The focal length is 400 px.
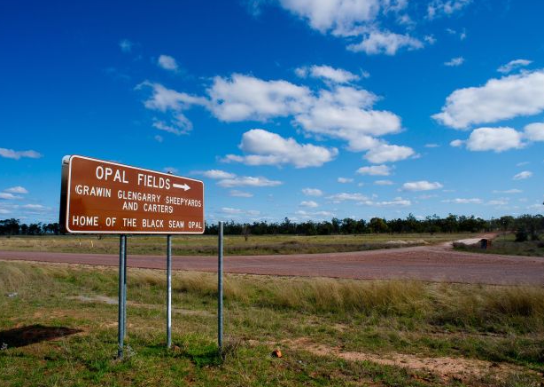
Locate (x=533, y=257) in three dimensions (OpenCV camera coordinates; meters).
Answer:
(18.69, 4.61, 29.05)

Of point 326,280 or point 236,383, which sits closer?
point 236,383

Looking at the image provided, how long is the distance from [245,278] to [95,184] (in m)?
12.9

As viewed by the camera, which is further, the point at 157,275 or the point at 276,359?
the point at 157,275

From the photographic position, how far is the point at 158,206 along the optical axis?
586 centimetres

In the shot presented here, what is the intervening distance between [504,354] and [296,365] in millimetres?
3213

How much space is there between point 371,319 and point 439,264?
56.6 ft

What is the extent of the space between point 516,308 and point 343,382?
6.00 m

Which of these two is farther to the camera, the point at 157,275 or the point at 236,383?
the point at 157,275

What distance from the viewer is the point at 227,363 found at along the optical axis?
17.0 ft

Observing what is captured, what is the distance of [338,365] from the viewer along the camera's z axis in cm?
534

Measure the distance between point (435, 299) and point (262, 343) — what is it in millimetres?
5424

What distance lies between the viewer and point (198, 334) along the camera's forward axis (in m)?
6.92

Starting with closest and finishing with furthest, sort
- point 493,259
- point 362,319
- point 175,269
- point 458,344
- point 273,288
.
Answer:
point 458,344 → point 362,319 → point 273,288 → point 175,269 → point 493,259

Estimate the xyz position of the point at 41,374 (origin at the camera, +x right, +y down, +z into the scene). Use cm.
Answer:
(-289, 226, 484)

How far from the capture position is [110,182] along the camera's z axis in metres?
5.08

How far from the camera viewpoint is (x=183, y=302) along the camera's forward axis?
1174 cm

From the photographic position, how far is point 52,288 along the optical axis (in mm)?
14112

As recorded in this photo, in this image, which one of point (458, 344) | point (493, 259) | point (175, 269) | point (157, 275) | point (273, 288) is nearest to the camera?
point (458, 344)

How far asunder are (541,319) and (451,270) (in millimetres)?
13360

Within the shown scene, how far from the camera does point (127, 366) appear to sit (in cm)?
506

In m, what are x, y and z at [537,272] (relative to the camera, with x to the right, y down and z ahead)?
(12.99, 3.86, 19.92)

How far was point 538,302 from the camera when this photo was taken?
859cm
